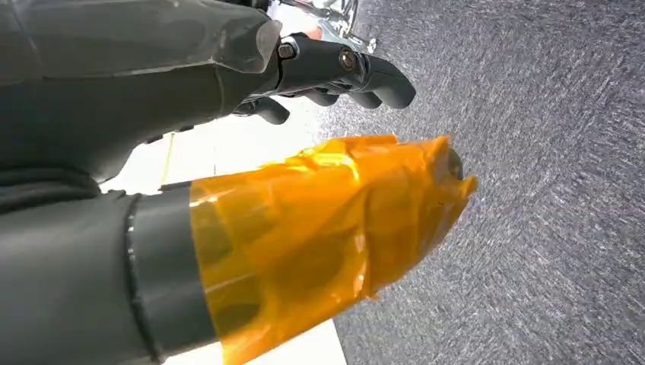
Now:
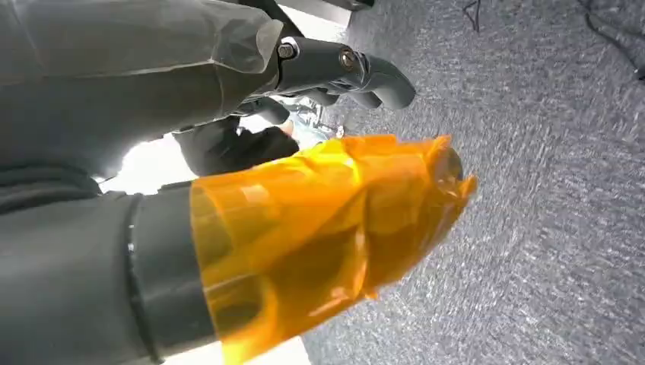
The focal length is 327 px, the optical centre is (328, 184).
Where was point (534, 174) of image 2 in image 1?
[587, 112]
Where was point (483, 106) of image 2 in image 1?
[545, 26]
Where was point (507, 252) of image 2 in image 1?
[535, 192]
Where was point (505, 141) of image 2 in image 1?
[562, 70]
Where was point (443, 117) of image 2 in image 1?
[493, 36]
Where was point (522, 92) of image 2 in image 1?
[601, 10]
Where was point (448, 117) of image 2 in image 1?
[499, 36]
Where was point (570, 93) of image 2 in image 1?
out of view
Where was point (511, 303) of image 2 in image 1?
[527, 242]
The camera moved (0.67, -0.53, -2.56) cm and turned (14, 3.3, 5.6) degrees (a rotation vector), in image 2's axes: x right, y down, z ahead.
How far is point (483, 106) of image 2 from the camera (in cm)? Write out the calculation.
In image 1: (545, 26)
Lens distortion: small
With the camera's turn undone = (545, 26) rotated by (-14, -3.3, -5.6) degrees = (491, 102)
Shift in x = 491 - 483 = 8 px, too small to triangulate
Depth by eye ≈ 69.7 cm
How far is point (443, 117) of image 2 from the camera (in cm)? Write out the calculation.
In image 1: (493, 36)
Lens distortion: small
With the camera's turn undone = (493, 36) rotated by (-14, -3.3, -5.6) degrees = (448, 114)
Shift in x = 448 - 443 = 5 px, too small to triangulate
Depth by eye ≈ 80.7 cm
